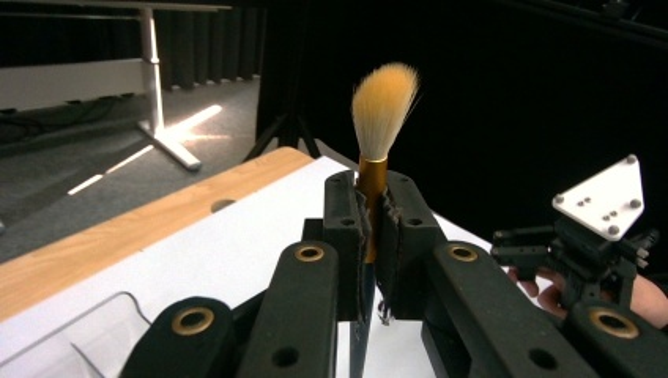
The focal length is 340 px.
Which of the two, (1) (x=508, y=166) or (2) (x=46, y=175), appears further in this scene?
(2) (x=46, y=175)

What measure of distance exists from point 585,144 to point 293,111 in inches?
44.40

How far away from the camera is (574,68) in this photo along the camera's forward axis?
37.03 inches

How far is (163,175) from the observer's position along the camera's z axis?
60.77 inches

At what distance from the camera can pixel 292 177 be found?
633 mm

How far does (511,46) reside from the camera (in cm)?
101.6

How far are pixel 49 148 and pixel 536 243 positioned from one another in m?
1.924

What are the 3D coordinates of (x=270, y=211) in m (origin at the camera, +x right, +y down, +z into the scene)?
(-0.101, 0.035, 0.541)

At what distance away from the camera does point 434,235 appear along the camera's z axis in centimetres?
7.8

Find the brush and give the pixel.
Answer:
[382, 118]

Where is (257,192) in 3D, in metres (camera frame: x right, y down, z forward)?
(-0.128, 0.006, 0.574)

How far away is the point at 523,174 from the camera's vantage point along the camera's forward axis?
110.8 centimetres

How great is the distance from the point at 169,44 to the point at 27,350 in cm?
221.7

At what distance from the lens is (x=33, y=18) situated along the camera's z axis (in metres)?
1.492

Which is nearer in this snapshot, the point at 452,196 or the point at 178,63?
the point at 452,196

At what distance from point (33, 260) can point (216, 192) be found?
0.251 m

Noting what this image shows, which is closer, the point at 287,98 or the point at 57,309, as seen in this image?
the point at 57,309

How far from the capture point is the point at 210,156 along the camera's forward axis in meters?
1.730
